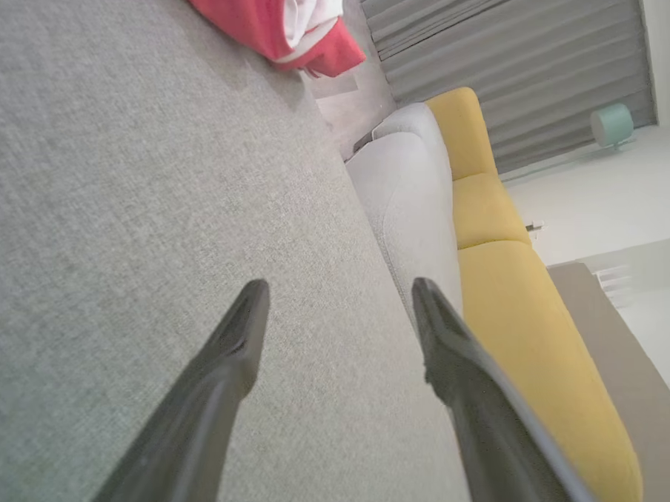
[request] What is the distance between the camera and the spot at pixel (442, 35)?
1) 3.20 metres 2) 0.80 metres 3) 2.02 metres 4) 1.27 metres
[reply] 1
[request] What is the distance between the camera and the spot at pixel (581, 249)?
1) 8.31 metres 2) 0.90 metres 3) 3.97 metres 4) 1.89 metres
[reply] 4
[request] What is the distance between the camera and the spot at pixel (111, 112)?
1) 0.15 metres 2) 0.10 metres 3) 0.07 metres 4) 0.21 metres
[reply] 1
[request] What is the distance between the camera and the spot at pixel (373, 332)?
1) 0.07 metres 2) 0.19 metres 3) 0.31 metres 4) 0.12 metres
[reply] 3
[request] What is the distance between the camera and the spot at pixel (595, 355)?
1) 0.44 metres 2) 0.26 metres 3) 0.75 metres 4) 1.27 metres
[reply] 4
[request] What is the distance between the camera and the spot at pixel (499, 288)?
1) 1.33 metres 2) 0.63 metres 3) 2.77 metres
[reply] 1
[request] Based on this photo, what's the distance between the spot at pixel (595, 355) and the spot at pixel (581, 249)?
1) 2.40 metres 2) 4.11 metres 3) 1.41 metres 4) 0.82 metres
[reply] 4
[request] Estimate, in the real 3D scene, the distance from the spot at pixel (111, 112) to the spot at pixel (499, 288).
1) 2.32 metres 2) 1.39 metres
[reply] 2
